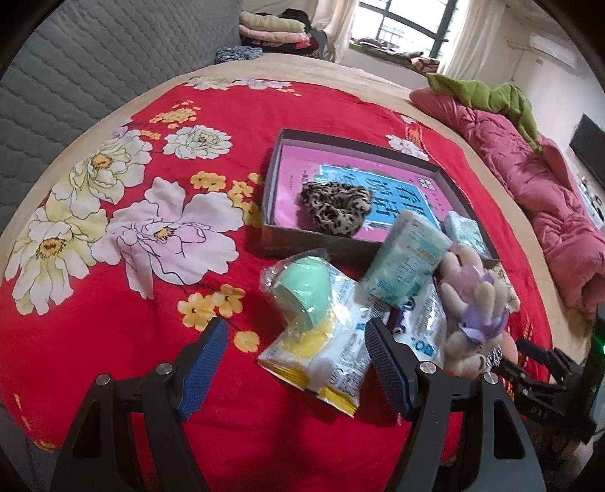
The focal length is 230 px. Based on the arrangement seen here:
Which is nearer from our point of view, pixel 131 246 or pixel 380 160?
pixel 131 246

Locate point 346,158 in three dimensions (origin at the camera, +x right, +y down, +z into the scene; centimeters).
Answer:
(7.9, -16.6, 35.1)

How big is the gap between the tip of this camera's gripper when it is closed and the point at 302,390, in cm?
5.2

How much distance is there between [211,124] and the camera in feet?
1.085

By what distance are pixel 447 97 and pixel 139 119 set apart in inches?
45.77

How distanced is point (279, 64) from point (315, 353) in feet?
4.068

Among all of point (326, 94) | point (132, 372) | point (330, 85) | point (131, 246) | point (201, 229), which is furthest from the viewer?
point (330, 85)

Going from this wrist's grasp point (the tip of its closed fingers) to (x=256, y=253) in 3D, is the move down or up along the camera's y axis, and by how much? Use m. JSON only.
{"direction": "up", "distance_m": 0.041}

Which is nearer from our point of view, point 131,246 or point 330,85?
point 131,246

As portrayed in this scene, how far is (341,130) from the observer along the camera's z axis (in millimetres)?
407

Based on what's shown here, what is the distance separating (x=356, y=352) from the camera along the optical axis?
0.152 m

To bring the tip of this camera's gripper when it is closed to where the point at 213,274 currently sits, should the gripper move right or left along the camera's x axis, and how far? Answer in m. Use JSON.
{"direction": "left", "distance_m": 0.063}

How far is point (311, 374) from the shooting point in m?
0.138

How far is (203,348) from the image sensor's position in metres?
0.084

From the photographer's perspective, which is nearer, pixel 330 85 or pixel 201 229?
pixel 201 229

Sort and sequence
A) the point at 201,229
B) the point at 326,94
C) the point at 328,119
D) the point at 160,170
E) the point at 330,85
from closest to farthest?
the point at 201,229 → the point at 160,170 → the point at 328,119 → the point at 326,94 → the point at 330,85

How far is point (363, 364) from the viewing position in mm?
144

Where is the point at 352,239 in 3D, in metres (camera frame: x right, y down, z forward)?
(0.046, -0.017, 0.195)

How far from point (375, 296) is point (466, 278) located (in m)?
0.094

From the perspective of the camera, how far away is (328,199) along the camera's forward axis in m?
0.245

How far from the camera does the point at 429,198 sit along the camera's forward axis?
1.076 feet

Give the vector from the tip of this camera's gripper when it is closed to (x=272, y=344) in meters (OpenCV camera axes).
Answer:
(-0.019, 0.026, 0.027)

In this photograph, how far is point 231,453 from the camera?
0.109 meters

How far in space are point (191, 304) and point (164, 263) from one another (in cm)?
3.8

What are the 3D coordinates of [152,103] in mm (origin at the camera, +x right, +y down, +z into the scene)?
(-325, -347, 355)

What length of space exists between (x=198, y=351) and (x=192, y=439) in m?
0.092

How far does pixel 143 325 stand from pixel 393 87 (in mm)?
1578
